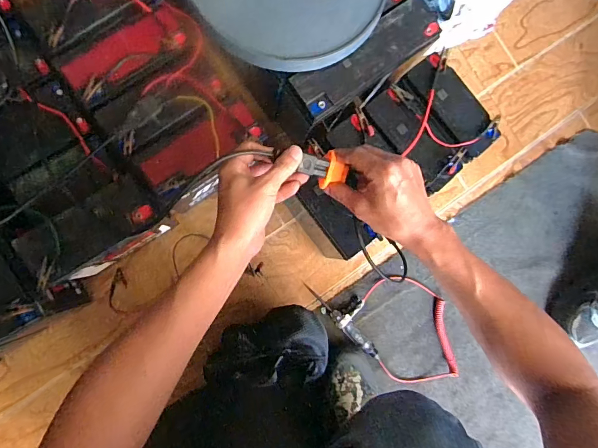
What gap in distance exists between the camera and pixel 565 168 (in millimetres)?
786

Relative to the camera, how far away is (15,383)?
63.2 cm

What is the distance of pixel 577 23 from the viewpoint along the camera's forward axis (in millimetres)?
817

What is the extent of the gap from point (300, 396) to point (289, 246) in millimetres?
260

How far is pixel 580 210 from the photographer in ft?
2.61

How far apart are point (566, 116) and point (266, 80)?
2.078 ft

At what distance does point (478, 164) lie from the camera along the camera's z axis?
76.8 cm

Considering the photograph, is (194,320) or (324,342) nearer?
(194,320)

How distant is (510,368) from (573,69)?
714 millimetres

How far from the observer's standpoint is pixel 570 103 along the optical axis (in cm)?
80.5

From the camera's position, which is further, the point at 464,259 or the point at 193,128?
the point at 193,128

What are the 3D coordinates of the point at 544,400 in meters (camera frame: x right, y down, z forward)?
(0.262, 0.188, 0.403)

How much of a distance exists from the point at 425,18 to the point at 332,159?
318mm

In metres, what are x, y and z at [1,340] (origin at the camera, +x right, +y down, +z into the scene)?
(-0.393, 0.155, 0.501)

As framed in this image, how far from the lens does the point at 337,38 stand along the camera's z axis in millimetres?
543

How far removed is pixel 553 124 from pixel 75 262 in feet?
3.01

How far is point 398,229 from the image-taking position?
412 mm

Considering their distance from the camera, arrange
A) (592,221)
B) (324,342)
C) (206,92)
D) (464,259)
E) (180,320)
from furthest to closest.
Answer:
1. (592,221)
2. (324,342)
3. (206,92)
4. (464,259)
5. (180,320)

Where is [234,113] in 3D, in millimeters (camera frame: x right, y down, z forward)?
(-92, -159, 543)

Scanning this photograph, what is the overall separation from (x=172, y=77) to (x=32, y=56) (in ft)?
0.81

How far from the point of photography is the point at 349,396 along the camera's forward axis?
2.120 ft

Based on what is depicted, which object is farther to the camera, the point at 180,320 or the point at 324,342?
the point at 324,342

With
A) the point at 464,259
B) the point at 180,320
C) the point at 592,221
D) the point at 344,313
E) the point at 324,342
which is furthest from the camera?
the point at 592,221
